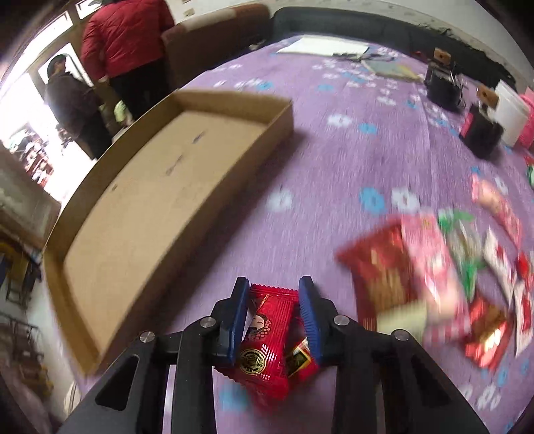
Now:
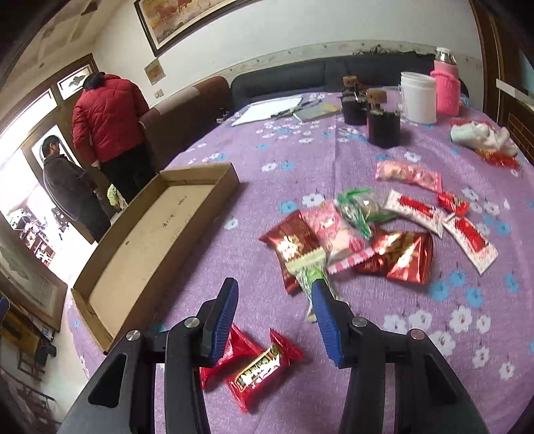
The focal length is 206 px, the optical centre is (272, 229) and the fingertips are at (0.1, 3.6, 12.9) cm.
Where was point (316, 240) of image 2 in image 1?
[418, 284]
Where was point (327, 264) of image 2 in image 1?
[426, 328]
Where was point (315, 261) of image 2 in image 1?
[414, 321]
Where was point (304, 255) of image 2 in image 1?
[402, 308]
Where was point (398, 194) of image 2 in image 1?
[495, 239]
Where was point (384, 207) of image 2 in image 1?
[483, 254]
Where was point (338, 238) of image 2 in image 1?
[448, 295]
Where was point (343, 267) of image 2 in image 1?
[439, 335]
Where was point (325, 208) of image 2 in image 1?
[430, 232]
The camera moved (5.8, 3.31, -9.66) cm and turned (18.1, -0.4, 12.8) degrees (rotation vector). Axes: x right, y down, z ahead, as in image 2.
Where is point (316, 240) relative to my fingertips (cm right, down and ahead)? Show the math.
In image 1: (418, 284)
Lens distortion: too large to triangulate
Estimated depth ≈ 18.4 cm
Right of the camera ≈ 4.1 cm
Down from the camera ≈ 1.0 cm
Offset = (right, down, depth) - fingertips = (4.1, 1.0, 18.4) - (0.1, 3.6, 12.9) = (4.0, -2.6, 5.5) cm
Between the fingers? no
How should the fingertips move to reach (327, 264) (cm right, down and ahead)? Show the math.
In image 1: (426, 328)
Lens distortion: too large to triangulate
Estimated depth ≈ 16.1 cm
Right of the camera ≈ 4.5 cm
Down from the camera ≈ 2.8 cm
Offset = (right, down, depth) - fingertips = (4.5, 2.8, 16.1) - (0.1, 3.6, 12.9) = (4.4, -0.8, 3.2) cm
Between the fingers? no
